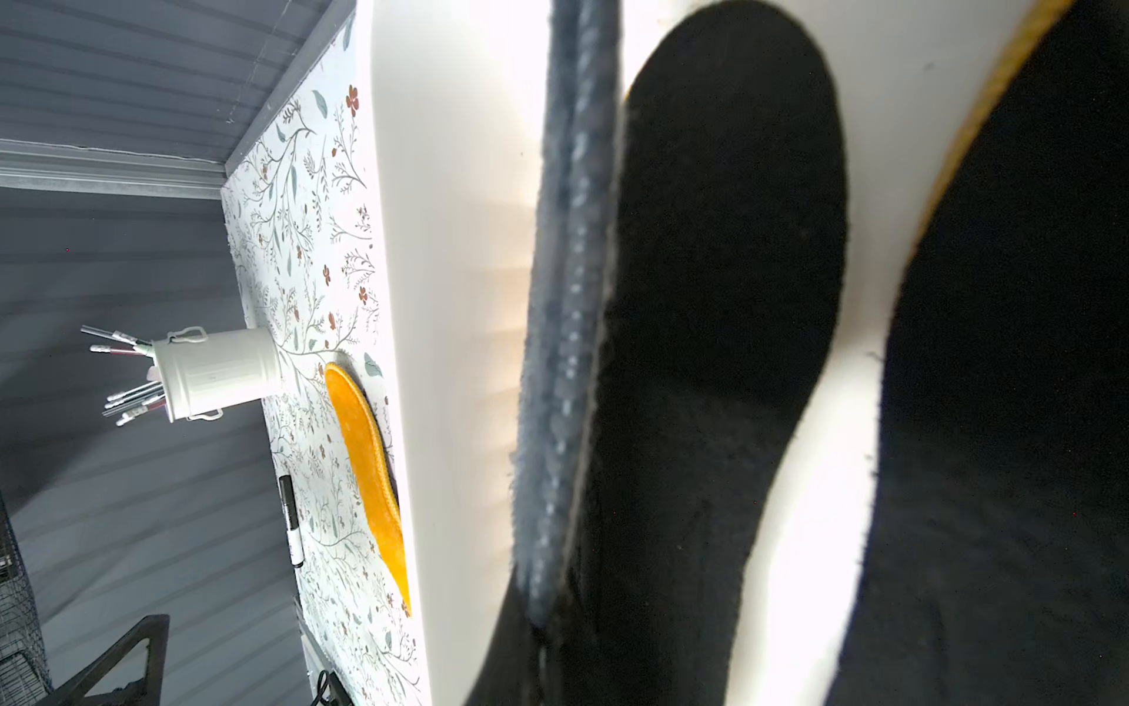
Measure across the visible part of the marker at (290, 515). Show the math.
Physical size: about 14.5 cm
Opposite edges: (284, 474), (299, 567)
Apparent size = sqrt((299 - 284)^2 + (567 - 474)^2) = 94 px
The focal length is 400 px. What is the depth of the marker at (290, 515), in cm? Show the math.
Distance = focal length * physical size / apparent size = 400 * 14.5 / 94 = 61.7 cm
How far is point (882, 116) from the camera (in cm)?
8.6
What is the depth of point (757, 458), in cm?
9.7
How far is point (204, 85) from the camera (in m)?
0.405
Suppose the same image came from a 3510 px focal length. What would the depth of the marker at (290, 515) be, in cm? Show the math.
Distance = focal length * physical size / apparent size = 3510 * 14.5 / 94 = 541.4 cm
